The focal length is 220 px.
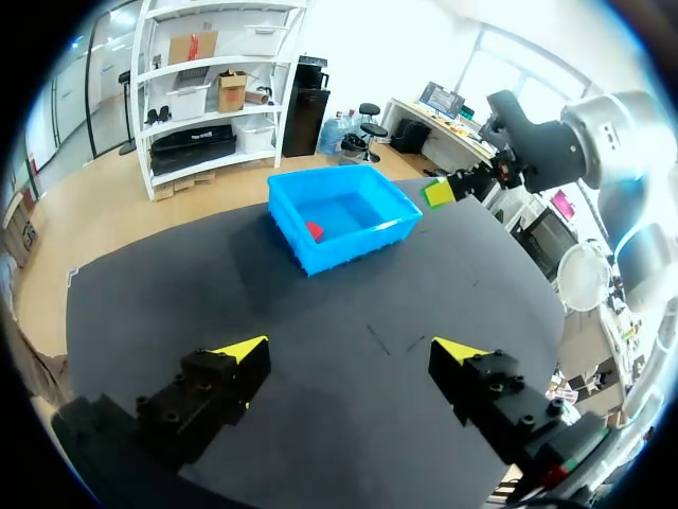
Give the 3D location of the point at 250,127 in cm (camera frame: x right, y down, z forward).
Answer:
(-77.4, -103.3, 140.8)

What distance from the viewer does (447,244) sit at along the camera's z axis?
1.549 feet

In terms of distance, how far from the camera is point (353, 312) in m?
0.304

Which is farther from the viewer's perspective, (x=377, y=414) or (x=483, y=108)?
(x=483, y=108)

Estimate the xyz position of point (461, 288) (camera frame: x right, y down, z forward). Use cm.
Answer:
(22.0, 5.8, 39.5)

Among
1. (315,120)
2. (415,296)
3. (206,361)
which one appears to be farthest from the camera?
(315,120)

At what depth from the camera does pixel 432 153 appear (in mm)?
2708

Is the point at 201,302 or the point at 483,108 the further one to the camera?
the point at 483,108

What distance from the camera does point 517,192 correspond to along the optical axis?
7.328 ft

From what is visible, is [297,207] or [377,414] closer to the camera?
[377,414]

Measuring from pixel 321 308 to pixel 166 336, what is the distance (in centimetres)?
21.8

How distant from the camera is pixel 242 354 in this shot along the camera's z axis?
0.081m

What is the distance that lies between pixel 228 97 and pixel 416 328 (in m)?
1.575

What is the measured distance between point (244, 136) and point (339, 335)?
1702 millimetres

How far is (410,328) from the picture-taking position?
0.312 m

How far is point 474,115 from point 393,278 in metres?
3.456

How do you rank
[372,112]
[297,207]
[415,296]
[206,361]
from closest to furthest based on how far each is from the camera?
[206,361]
[415,296]
[297,207]
[372,112]

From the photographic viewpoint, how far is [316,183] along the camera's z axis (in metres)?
0.393

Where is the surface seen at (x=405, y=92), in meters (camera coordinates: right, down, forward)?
(0.702, -2.082, 2.156)

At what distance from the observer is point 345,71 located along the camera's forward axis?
5.312ft

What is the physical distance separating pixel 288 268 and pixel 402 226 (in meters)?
0.200

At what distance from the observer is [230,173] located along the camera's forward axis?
1.537 metres

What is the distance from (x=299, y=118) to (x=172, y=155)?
1087 millimetres
